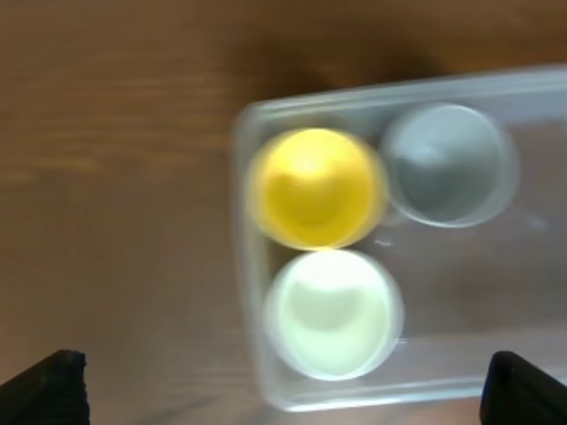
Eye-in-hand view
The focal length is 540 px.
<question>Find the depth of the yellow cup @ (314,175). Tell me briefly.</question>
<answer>In camera coordinates, the yellow cup @ (314,175) has a depth of 0.338 m.</answer>
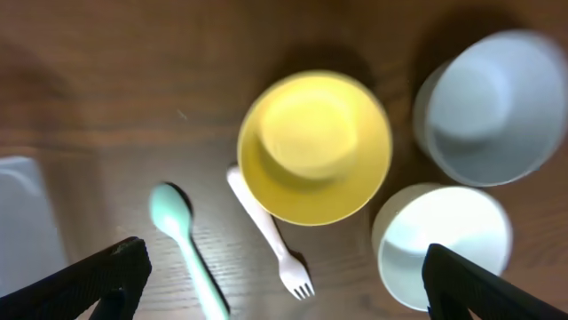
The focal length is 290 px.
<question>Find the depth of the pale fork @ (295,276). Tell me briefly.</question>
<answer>In camera coordinates, the pale fork @ (295,276) has a depth of 0.282 m.</answer>
